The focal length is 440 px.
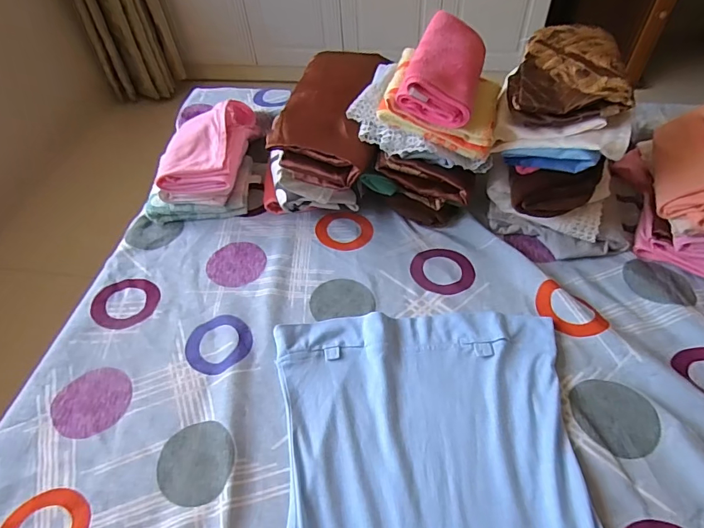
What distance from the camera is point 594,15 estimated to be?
1.356m

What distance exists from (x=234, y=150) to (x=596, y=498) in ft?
2.271

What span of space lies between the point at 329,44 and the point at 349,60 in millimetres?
992

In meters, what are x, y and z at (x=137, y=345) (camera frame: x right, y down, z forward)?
(-0.299, 0.114, 0.621)

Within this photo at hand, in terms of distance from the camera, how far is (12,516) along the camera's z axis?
491mm

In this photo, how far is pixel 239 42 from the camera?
166.8 cm

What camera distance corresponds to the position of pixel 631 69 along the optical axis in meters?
1.468

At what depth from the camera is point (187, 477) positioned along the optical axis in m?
0.506

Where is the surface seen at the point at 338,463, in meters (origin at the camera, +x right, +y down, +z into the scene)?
(-0.015, 0.226, 0.503)

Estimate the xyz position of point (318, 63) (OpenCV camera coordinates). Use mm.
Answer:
(-56, -336, 743)

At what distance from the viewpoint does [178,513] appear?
482 mm

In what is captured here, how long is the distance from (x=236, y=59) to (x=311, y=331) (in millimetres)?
1461

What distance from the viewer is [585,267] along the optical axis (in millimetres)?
658

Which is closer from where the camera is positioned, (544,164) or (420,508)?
(420,508)

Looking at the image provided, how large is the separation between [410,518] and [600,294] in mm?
401

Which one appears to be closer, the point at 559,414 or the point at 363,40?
the point at 559,414

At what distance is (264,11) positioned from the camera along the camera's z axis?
1589mm

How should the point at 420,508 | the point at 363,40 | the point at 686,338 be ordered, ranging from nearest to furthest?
the point at 420,508 → the point at 686,338 → the point at 363,40

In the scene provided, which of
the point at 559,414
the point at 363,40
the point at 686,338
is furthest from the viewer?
the point at 363,40

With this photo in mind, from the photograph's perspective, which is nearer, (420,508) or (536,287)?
(420,508)

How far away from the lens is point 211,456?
51.9 centimetres

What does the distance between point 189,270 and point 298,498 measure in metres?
0.386

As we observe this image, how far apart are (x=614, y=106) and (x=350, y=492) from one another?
0.545 m
